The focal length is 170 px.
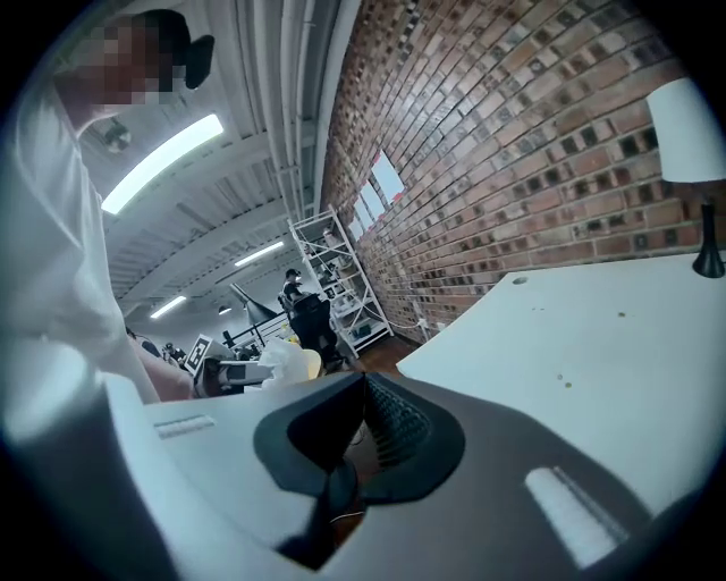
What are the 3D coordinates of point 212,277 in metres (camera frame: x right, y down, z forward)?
(-3.686, -0.250, 3.339)

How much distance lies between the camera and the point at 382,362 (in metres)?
1.843

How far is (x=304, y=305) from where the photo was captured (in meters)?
1.790

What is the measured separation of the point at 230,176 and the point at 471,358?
316.0cm

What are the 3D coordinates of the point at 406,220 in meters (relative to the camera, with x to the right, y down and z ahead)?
(0.277, -0.440, 1.061)

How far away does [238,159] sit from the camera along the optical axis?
1388 mm

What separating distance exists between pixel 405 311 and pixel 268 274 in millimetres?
3569

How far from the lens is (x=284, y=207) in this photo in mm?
3076

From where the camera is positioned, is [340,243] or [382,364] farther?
[340,243]

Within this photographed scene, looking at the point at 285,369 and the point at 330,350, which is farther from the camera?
the point at 330,350

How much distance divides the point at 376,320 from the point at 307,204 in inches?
105.58

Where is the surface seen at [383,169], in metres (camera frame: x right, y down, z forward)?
(0.128, -0.778, 0.990)

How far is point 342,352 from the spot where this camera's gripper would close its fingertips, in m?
2.562

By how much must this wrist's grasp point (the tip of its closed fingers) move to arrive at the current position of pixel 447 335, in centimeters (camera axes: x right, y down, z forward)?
(24.5, 8.4, 34.6)

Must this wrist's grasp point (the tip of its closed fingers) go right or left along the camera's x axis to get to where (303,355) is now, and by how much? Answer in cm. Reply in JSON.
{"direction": "left", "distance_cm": 8.2}

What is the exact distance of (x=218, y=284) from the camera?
3.414m

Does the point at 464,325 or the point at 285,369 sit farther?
the point at 464,325

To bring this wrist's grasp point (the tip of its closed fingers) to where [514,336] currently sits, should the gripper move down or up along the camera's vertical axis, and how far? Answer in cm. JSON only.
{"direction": "down", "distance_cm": 5.4}

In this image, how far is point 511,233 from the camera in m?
0.519

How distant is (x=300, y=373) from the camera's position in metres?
0.210

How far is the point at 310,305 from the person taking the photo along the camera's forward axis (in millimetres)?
1828

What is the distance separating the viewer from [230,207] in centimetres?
243.3

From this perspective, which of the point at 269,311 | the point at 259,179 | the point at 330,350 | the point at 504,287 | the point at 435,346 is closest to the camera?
the point at 435,346

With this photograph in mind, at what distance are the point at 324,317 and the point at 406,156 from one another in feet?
5.571

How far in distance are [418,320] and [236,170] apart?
262.2cm

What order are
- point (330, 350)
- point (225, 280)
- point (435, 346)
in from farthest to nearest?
point (225, 280)
point (330, 350)
point (435, 346)

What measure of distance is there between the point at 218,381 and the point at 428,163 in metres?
1.036
